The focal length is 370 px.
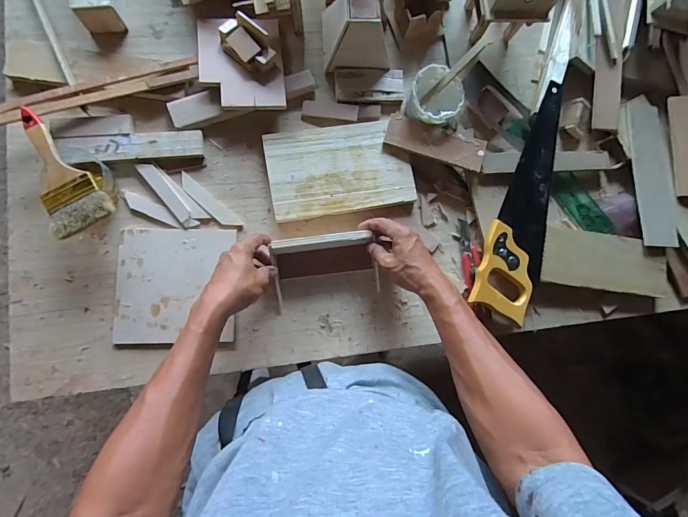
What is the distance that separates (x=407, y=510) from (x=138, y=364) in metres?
0.463

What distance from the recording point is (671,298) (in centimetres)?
65.0

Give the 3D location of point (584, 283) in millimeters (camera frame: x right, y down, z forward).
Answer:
(405, 42, 623)

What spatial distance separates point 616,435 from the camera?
1452 mm

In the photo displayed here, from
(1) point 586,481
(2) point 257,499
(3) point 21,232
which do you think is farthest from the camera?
(3) point 21,232

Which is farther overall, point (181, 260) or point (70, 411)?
point (70, 411)

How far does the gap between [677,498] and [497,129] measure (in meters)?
1.543

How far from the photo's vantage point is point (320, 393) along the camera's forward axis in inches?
14.84

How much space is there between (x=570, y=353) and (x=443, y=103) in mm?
1437

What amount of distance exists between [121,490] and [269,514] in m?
0.155

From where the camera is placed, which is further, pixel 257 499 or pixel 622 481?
pixel 622 481

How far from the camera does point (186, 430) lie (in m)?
0.367

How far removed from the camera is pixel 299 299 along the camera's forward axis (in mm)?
589

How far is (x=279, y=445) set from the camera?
0.309 metres

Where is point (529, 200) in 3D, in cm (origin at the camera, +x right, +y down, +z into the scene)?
(30.7, -9.6, 61.2)

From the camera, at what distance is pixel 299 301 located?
589mm

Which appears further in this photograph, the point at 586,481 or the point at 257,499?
the point at 586,481

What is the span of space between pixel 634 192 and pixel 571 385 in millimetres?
1228

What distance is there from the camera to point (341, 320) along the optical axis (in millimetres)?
589

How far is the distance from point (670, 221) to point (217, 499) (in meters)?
0.796

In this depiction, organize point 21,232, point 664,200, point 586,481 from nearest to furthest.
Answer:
1. point 586,481
2. point 21,232
3. point 664,200

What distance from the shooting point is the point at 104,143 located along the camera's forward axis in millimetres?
575

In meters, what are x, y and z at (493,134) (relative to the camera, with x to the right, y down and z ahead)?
(0.267, -0.221, 0.661)
